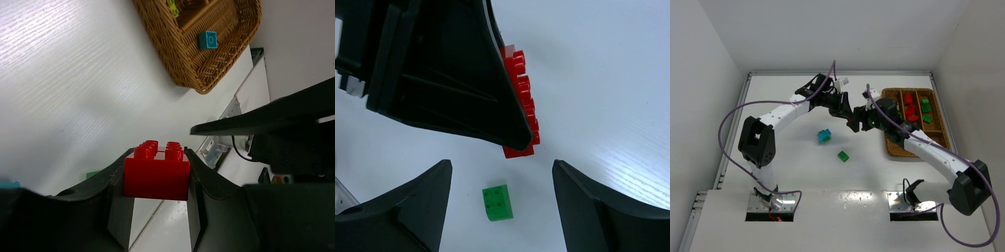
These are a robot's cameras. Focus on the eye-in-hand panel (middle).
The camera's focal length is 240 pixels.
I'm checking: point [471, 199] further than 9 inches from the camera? yes
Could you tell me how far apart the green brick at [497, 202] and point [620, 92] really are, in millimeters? Around 220 millimeters.
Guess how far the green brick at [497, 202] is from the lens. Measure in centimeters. The depth is 32 centimeters.
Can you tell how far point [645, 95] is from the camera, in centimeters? Its depth is about 30 centimeters.
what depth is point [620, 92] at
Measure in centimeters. Estimated at 31 centimeters.
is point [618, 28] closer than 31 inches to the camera yes
